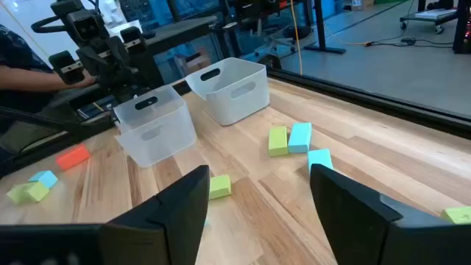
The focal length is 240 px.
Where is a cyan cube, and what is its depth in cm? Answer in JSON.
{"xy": [45, 177], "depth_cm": 48.8}
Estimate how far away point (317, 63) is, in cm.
301.5
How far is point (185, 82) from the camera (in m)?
0.813
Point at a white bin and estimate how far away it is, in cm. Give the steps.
Location: (239, 101)
Endpoints: (204, 101), (266, 74)
Size in the image = sqrt((266 - 204)**2 + (101 - 74)**2) = 68 px
Actual size ~ 13.6 cm
Depth = focal length * actual size / size in the image = 240 * 13.6 / 68 = 48.0 cm
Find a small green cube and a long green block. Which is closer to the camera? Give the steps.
Small green cube: at (219, 184), depth ~ 33.5 cm
Long green block: at (278, 132), depth ~ 40.1 cm
Comparison: 33.5 < 40.1
Closer: small green cube
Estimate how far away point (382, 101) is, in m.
0.388
